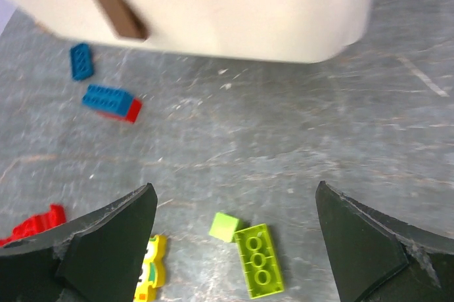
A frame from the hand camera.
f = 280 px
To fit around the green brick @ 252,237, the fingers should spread 3.4 cm.
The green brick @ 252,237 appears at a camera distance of 28.2 cm.
